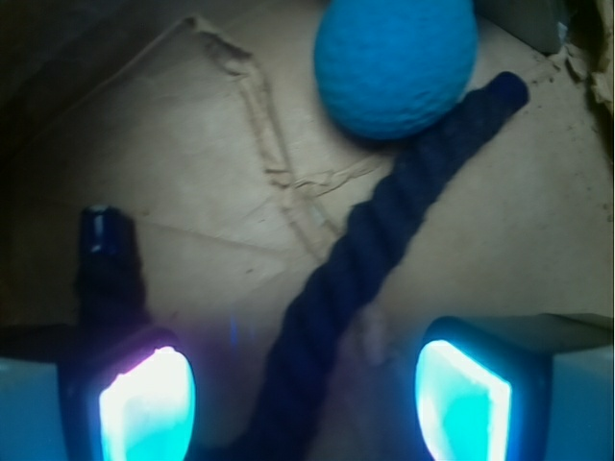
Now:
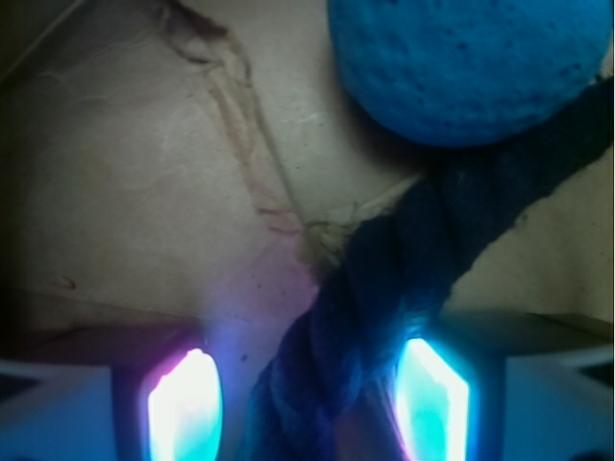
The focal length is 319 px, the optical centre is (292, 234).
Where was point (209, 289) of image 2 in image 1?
[231, 220]
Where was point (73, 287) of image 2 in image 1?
[147, 214]
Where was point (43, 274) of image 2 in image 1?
[129, 204]
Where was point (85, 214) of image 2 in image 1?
[158, 168]
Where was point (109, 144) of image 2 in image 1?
[176, 125]
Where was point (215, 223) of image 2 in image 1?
[239, 177]
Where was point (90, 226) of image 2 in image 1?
[161, 175]
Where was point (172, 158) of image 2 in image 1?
[214, 135]
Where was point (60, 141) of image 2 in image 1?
[146, 122]
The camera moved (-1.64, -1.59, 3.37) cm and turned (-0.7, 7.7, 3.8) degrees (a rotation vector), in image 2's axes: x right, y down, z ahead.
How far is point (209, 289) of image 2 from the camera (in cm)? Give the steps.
In image 1: (231, 220)
Lens distortion: small
With the camera's turn undone = (231, 220) rotated by (0.7, -7.7, -3.8) degrees = (184, 221)
Parallax in y = 221 - 289 = -68 px
Pixels from centre = 221 - 234 = -13 px
Depth = (focal length × move down - pixels from centre × move ahead) / parallax = (319 × (-1.59) - (-13) × 3.37) / (-68) = (-507.21 - (-43.81)) / (-68) = -463.4 / (-68) = 6.8 cm
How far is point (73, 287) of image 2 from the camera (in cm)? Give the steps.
In image 1: (147, 214)
Lens distortion: too large to triangulate
Depth ≈ 6.6 cm
